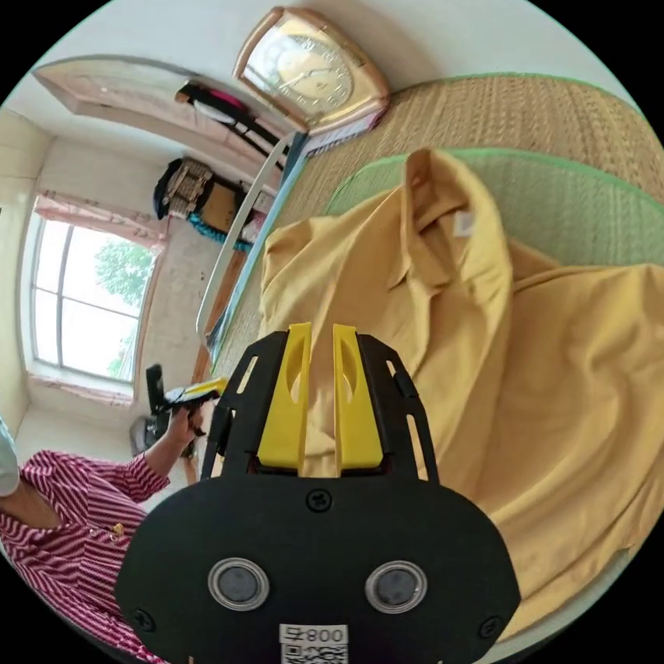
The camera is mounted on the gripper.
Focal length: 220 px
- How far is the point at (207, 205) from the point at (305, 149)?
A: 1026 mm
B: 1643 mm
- B
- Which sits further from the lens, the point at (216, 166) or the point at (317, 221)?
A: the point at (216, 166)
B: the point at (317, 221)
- A
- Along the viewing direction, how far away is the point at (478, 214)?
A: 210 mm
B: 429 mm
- A
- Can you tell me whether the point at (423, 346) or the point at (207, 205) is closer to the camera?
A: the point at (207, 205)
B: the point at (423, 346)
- B
